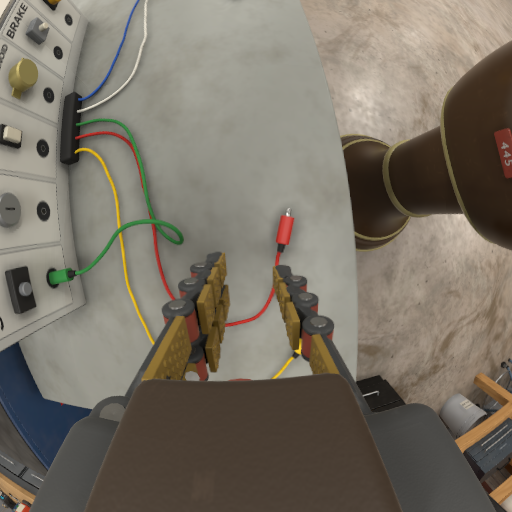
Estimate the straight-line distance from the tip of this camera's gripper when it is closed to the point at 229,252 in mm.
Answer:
95

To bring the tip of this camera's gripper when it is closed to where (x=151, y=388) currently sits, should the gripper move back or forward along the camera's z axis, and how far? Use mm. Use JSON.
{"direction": "back", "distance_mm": 139}

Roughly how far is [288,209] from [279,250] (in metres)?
0.042

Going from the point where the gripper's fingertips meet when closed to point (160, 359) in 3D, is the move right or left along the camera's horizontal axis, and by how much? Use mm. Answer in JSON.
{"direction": "left", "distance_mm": 26}

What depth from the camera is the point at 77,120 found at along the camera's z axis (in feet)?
0.721

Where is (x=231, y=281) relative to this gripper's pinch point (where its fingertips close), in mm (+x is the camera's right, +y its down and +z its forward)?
(-22, 4, 92)

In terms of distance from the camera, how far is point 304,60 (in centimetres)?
22.7

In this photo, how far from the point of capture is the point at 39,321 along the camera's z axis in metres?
0.170

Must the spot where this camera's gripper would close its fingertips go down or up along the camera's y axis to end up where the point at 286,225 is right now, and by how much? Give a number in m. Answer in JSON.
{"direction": "up", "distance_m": 0.053}

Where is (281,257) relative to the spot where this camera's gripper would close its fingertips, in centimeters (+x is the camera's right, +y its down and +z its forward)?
(3.1, -2.1, 9.0)

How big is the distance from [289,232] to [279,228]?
11 mm

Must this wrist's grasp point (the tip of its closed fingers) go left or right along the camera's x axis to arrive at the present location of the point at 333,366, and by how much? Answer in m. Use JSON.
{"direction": "right", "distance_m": 0.032}

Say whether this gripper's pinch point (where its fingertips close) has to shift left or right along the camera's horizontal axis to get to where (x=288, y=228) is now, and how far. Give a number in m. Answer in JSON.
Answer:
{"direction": "right", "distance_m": 0.036}

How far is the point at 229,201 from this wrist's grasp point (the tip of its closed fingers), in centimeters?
11.6

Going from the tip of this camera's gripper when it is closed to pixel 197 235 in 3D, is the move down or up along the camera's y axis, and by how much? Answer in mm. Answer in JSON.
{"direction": "up", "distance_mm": 45}

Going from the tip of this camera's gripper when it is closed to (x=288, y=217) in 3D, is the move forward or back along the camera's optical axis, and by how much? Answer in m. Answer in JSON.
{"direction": "forward", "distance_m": 0.071}

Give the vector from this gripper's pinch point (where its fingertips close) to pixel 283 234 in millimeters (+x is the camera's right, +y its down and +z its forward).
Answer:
(31, -44, 74)

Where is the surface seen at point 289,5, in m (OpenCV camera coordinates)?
(0.047, -0.351, 0.212)

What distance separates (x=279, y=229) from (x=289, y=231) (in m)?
0.010

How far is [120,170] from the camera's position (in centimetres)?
24.0
